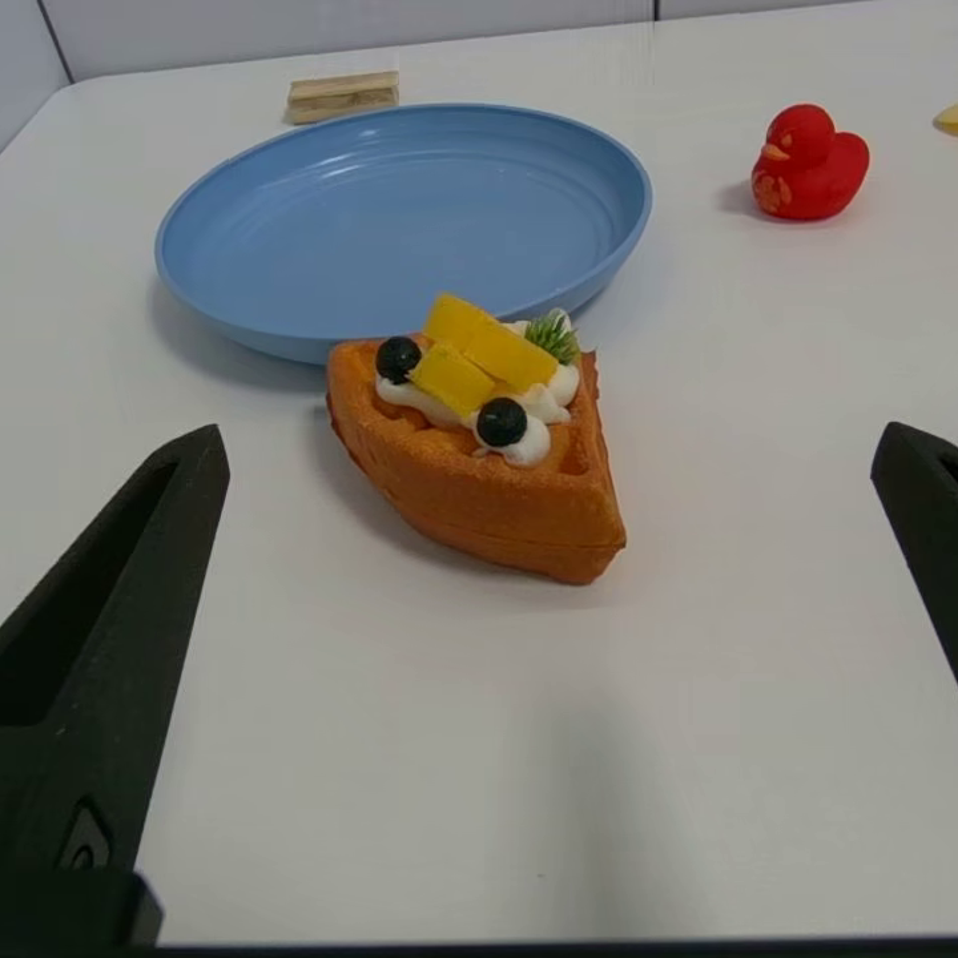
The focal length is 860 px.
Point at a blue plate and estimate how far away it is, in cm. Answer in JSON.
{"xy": [393, 208], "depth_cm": 39.0}
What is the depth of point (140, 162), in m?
0.47
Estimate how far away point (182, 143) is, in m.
0.49
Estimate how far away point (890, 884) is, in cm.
16.8
